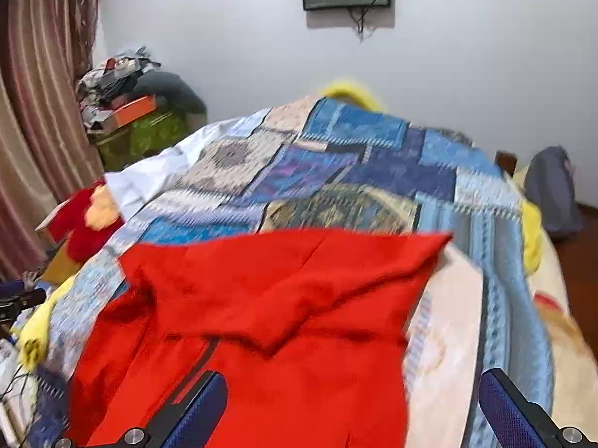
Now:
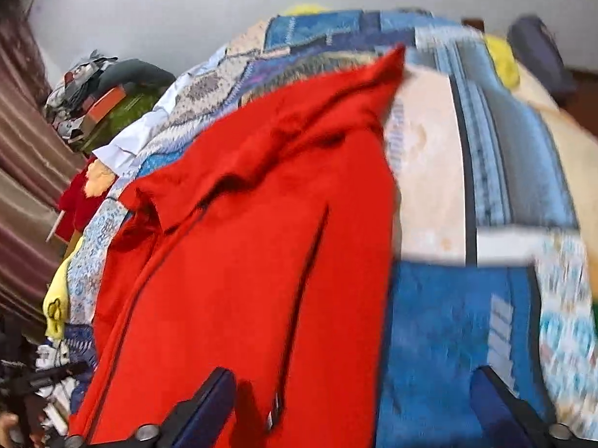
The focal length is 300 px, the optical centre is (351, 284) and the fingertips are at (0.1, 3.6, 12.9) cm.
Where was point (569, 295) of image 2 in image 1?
out of view
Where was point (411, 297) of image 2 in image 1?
out of view
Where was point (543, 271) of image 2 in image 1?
out of view
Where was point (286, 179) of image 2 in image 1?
[304, 363]
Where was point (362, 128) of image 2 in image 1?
[391, 339]
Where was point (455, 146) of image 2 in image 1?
[468, 375]
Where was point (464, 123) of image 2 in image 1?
[483, 350]
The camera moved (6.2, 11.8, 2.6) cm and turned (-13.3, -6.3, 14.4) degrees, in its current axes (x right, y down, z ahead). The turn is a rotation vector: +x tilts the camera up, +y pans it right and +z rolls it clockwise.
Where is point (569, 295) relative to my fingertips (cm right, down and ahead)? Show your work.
In image 1: out of view, so can't triangulate
Depth by eye ≈ 14.8 cm
Right of the camera ≈ 13.4 cm
Down from the camera ≈ 0.7 cm
Offset = (right, down, depth) - fingertips = (13.4, 0.7, 14.8) - (0.1, 3.6, 12.9) = (13.3, -2.9, 1.9) cm
Between the fingers? no
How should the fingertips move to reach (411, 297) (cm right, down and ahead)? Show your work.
In image 1: out of view, so can't triangulate
Depth by eye ≈ 16.4 cm
Right of the camera = (x - centre x) * depth / focal length = (411 - 351) * 16.4 / 300 = 3.3 cm
Down from the camera = (y - centre y) * depth / focal length = (297 - 284) * 16.4 / 300 = 0.7 cm
Offset = (right, down, depth) - fingertips = (3.3, 0.7, 16.4) - (0.1, 3.6, 12.9) = (3.2, -2.9, 3.5) cm
Between the fingers? no
